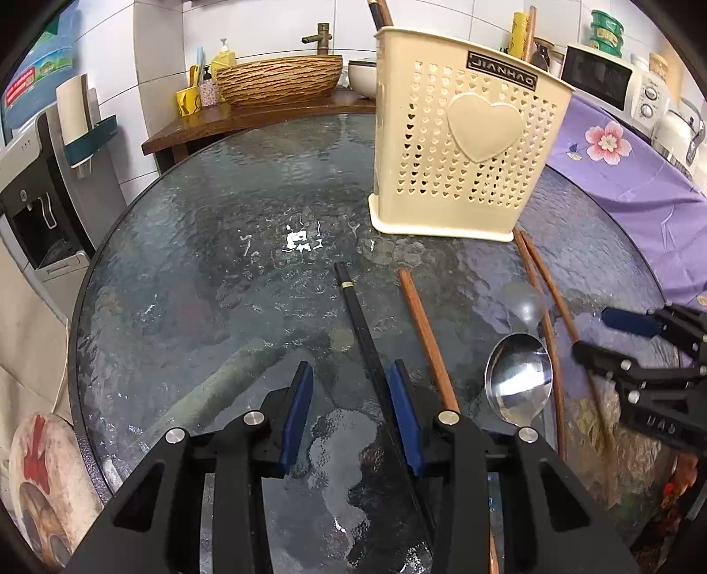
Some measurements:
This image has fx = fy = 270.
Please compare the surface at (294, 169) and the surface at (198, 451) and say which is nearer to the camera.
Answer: The surface at (198, 451)
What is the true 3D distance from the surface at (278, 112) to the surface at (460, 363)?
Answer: 68.3 centimeters
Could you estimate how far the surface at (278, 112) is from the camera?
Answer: 54.0 centimeters
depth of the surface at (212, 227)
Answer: 21.7 centimeters
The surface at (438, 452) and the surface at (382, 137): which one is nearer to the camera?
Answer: The surface at (438, 452)
